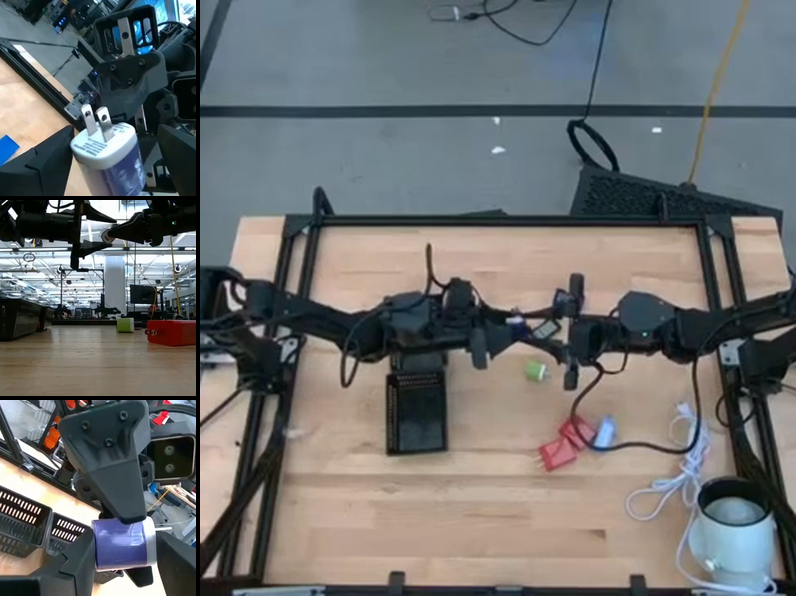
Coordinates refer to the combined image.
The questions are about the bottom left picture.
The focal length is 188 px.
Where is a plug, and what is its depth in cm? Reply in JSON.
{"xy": [122, 544], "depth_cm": 8.2}
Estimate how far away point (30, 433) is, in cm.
264.7
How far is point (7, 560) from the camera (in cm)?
29.3
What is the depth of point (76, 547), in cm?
7.9
